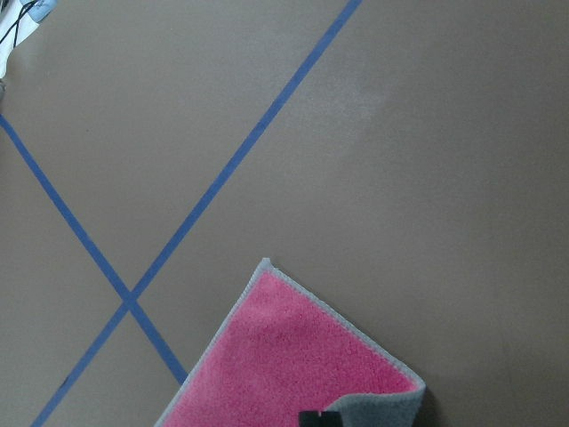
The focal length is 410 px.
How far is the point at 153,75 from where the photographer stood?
1.355 ft

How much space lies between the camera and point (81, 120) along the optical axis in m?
0.447

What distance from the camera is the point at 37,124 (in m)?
0.484

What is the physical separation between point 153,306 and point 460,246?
237mm

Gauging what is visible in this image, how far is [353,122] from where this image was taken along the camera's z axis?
29.8cm

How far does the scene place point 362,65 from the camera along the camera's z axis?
0.307 meters

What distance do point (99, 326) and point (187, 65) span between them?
0.252 meters

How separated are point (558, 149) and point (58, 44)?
55.0cm

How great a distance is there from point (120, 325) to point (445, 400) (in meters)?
0.257

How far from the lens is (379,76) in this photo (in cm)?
29.9

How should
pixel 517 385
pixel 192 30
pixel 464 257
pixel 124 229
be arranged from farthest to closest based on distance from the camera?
pixel 192 30, pixel 124 229, pixel 464 257, pixel 517 385

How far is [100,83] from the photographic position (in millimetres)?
450

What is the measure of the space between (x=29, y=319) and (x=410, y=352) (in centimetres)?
35.9

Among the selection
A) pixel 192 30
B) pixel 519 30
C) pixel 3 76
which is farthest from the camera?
pixel 3 76

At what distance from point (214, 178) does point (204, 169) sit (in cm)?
1.5

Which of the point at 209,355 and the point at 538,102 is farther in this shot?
the point at 209,355

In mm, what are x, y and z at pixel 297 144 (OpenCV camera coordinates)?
(10, -52, 315)

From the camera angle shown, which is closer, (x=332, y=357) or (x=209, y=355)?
(x=332, y=357)

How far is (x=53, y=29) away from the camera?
0.526m

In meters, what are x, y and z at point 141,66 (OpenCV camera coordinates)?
(-0.148, -0.151, 0.426)

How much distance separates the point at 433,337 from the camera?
0.237m

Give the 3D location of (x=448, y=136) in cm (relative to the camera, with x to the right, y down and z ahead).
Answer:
(10.6, -4.9, 26.4)
